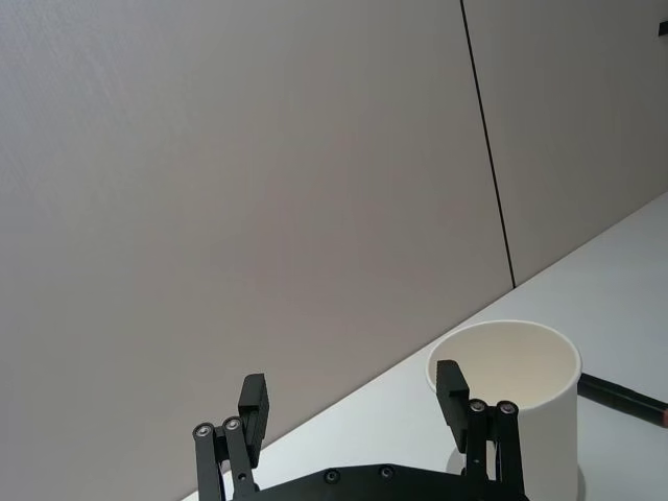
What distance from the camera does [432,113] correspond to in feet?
1.458

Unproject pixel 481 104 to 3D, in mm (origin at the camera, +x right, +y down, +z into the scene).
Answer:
(170, -164, 477)

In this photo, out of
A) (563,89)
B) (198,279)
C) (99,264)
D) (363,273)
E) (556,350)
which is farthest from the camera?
(563,89)

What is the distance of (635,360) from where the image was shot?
0.370 meters

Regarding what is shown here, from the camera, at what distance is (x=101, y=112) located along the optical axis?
30.2 centimetres

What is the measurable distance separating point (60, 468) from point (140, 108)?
11.32 inches

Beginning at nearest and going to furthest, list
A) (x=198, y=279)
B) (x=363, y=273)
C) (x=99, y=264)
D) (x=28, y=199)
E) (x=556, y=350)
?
(x=556, y=350) < (x=28, y=199) < (x=99, y=264) < (x=198, y=279) < (x=363, y=273)

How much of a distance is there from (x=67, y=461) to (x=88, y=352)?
0.291 ft

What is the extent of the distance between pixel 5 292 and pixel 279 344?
0.218 metres

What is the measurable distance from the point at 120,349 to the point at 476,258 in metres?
0.395

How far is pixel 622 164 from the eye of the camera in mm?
628

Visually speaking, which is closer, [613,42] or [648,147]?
[613,42]

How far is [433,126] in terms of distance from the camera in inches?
17.63

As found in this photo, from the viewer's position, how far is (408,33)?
416mm

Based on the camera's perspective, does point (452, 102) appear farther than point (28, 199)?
Yes

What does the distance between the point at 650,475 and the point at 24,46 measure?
0.512 metres

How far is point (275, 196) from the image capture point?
374 millimetres

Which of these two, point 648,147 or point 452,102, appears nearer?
point 452,102

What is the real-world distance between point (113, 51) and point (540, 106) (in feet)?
1.580

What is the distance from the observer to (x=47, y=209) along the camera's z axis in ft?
0.966

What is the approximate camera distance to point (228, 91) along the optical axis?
342mm

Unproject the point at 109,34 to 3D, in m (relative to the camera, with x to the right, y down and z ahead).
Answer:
(-0.166, -0.154, 0.298)

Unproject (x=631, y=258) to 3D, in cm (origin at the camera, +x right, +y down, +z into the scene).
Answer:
(39.1, 1.7, 53.7)
